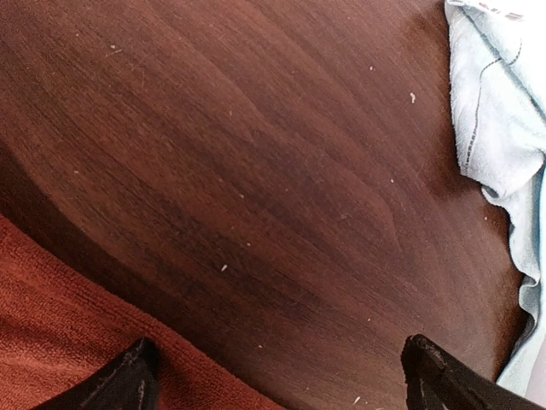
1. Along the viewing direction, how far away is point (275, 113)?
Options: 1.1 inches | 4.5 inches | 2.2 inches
4.5 inches
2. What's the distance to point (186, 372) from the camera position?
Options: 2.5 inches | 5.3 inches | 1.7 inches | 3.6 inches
3.6 inches
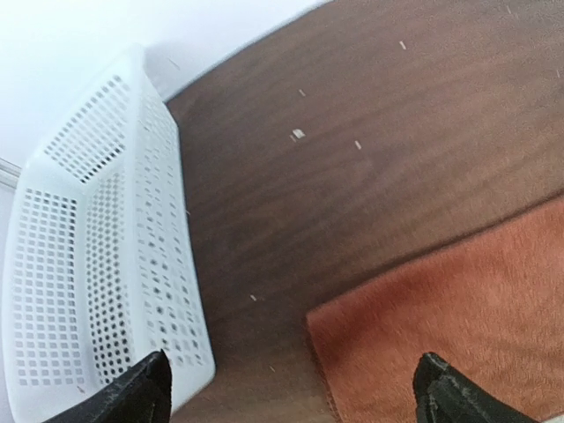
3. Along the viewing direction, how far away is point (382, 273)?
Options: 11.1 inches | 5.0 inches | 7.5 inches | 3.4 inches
7.5 inches
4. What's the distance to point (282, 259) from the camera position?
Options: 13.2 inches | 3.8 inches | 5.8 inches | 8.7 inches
8.7 inches
